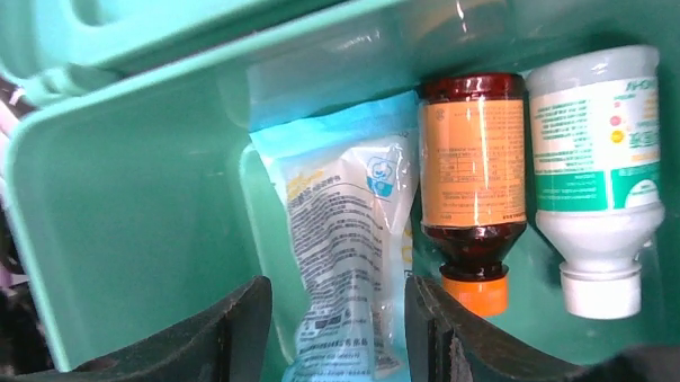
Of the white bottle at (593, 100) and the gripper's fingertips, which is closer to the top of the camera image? the white bottle at (593, 100)
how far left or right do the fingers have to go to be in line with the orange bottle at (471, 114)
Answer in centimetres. 5.1 right
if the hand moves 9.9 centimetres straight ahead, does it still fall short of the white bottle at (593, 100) no
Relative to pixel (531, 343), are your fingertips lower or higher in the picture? higher
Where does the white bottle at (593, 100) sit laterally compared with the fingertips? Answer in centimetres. 9.0 right
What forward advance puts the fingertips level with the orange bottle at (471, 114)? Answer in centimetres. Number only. 5.9
